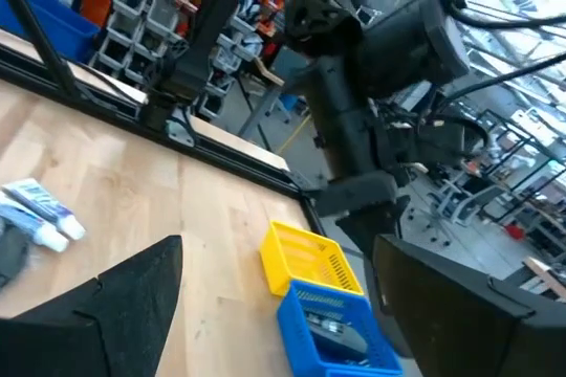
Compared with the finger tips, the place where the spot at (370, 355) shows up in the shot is lower.
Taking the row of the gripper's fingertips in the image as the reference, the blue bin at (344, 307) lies below it.
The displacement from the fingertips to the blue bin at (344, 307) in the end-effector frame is 138 millimeters to the right, 286 millimeters down and 317 millimeters forward.
